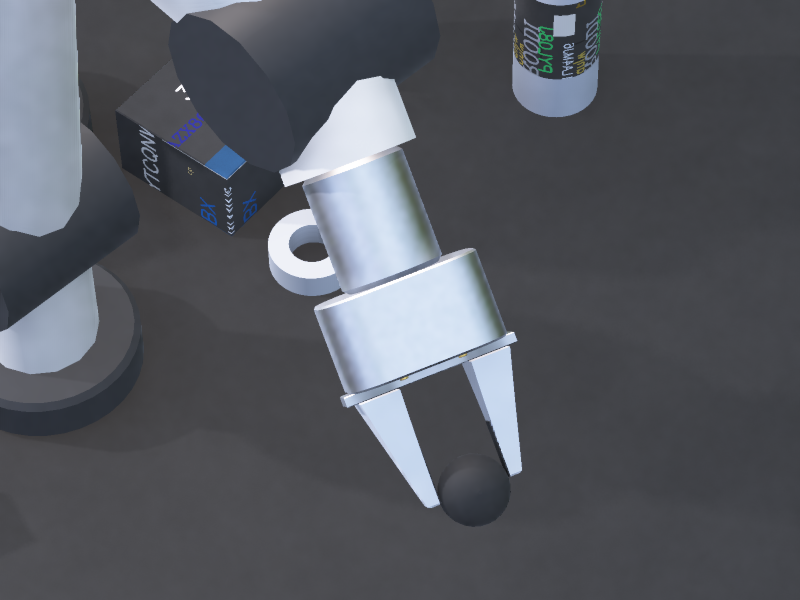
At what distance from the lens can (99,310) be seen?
2.12 m

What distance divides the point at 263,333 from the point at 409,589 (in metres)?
0.22

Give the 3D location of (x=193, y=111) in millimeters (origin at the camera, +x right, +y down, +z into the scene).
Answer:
(-139, -127, 2184)

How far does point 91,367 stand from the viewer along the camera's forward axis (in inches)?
82.25

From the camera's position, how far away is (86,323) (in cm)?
207.8

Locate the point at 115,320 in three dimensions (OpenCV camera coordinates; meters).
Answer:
(-0.186, 0.013, 2.112)

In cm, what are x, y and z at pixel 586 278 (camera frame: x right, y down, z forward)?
(12.5, -1.4, 217.3)

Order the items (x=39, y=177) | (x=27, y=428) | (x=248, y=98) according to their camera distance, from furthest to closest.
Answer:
(x=27, y=428) → (x=39, y=177) → (x=248, y=98)

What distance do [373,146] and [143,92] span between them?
51.5 cm

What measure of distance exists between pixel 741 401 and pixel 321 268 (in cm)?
29.2

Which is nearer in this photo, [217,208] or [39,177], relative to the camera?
[39,177]

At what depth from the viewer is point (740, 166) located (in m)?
2.23

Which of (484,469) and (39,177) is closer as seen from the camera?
(484,469)

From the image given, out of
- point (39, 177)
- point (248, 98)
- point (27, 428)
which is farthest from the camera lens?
point (27, 428)

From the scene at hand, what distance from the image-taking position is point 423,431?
82.61 inches

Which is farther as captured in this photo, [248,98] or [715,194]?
[715,194]

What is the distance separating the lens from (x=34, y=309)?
203.3cm

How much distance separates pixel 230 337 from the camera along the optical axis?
7.041ft

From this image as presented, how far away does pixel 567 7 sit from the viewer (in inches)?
85.44

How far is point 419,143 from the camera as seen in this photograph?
7.370 feet

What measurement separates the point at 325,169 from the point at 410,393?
1.414 feet

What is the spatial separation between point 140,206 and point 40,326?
19.2 centimetres

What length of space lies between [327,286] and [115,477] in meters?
0.20
